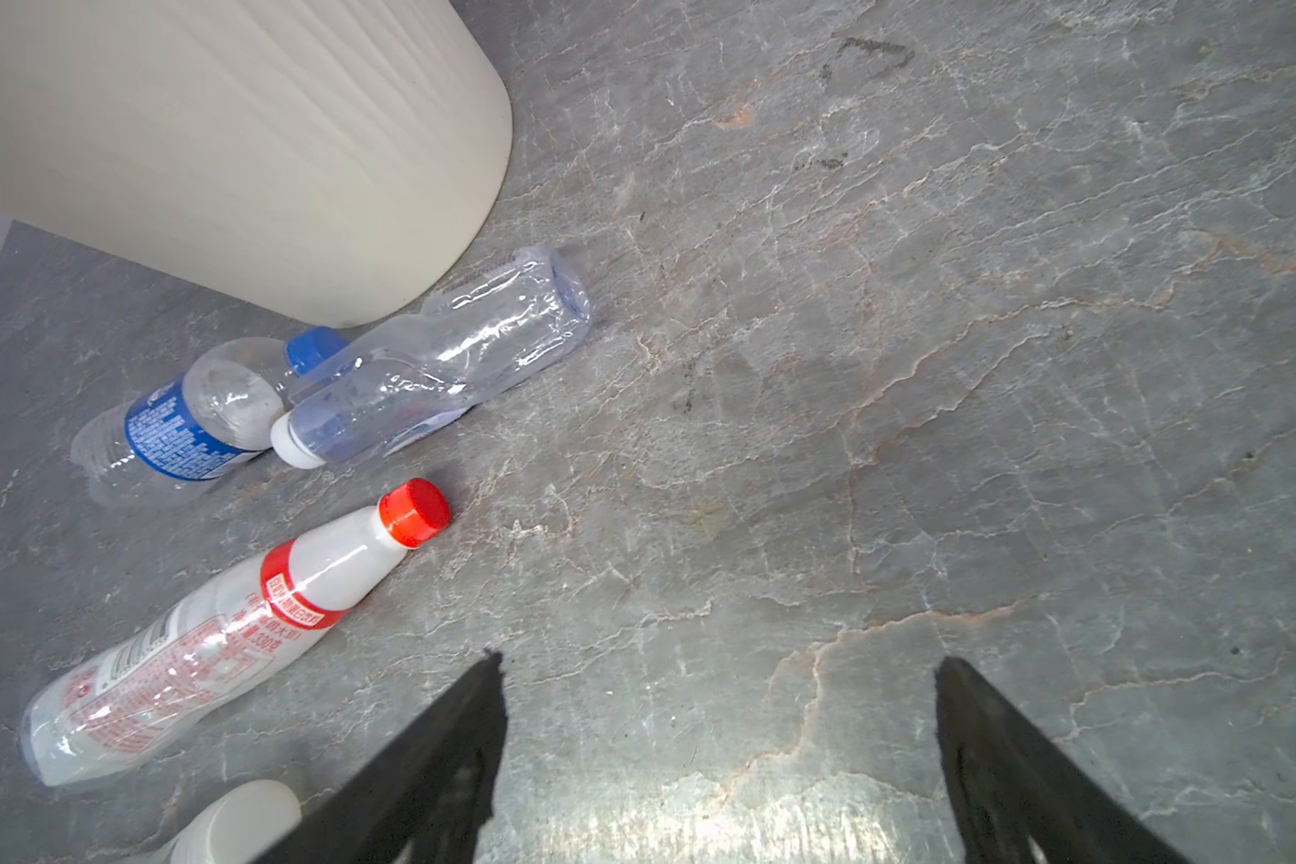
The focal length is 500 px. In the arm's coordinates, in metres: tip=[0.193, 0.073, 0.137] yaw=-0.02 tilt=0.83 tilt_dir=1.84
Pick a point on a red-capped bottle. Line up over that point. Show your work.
Red-capped bottle: at (207, 636)
Spot straight below the gripper: (805, 625)
Offset right in the image: about -0.272 m
Offset up in the image: about -0.004 m
Image right, in the arm's axes = (cos(yaw), sin(yaw)) = (cos(-0.02), sin(-0.02)) = (1.000, -0.020)
Image up, in the arm's axes = (-sin(yaw), cos(yaw)) = (0.020, 1.000)
Move = offset right * image right + offset up * image up = -0.272 * (1.000, -0.020) + (-0.004) * (0.020, 1.000) = (-0.272, 0.001) m
Target = tip + move = (0.193, 0.073) + (-0.272, 0.001) = (-0.079, 0.074) m
Length of the move = sqrt((-0.272)^2 + 0.001^2) = 0.272 m
Lined up already (within 0.02 m)? 0.272 >= 0.02, so no
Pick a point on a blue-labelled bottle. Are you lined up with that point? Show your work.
Blue-labelled bottle: at (182, 428)
Spot straight below the gripper: (805, 625)
Offset right in the image: about -0.335 m
Offset up in the image: about 0.094 m
Image right, in the arm's axes = (cos(yaw), sin(yaw)) = (cos(-0.02), sin(-0.02)) = (1.000, -0.020)
Image up, in the arm's axes = (-sin(yaw), cos(yaw)) = (0.020, 1.000)
Move = offset right * image right + offset up * image up = -0.335 * (1.000, -0.020) + 0.094 * (0.020, 1.000) = (-0.333, 0.101) m
Target = tip + move = (0.193, 0.073) + (-0.333, 0.101) = (-0.140, 0.174) m
Length of the move = sqrt((-0.333)^2 + 0.101^2) = 0.348 m
Lined up (within 0.02 m)? 0.348 >= 0.02, so no
